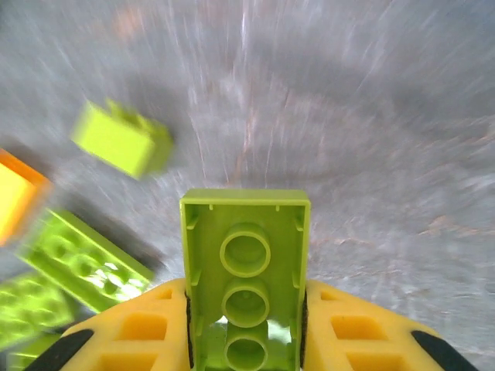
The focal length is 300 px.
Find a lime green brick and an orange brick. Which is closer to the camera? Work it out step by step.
Lime green brick: at (133, 143), depth ≈ 13.1 cm
Orange brick: at (23, 185), depth ≈ 15.2 cm
Compare the depths: 13.1 < 15.2
Closer: lime green brick
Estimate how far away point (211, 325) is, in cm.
8.9
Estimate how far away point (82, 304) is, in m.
0.17
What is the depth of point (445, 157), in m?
0.15
